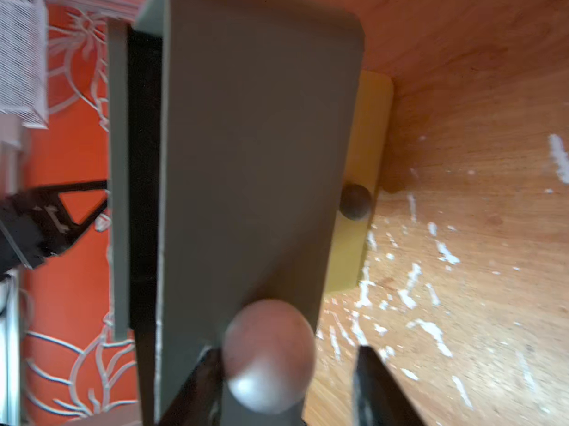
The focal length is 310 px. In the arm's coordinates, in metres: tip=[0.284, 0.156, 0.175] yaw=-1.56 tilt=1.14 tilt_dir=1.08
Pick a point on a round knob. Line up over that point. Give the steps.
Round knob: pixel (269, 369)
Spot straight below the gripper: (557, 289)
Error right in the image ≈ 0.008 m (measured in the arm's xy plane; from this camera angle, the point appears left of the landing spot)
Error up in the image ≈ 0.006 m (measured in the arm's xy plane; from this camera angle, the point appears below the landing spot)
Image right, in the arm's axes = (cos(yaw), sin(yaw)) = (cos(-1.56), sin(-1.56)) = (0.011, -1.000)
Image up, in the arm's axes = (-sin(yaw), cos(yaw)) = (1.000, 0.011)
Move = error right × image right + error up × image up = 0.008 × (0.011, -1.000) + 0.006 × (1.000, 0.011) = (0.006, -0.008) m
Target = tip + move = (0.284, 0.156) + (0.006, -0.008) = (0.290, 0.148) m
Length of the move = √(0.006² + (-0.008)²) = 0.010 m
Lined up already (within 0.02 m)? 0.010 < 0.02, so yes
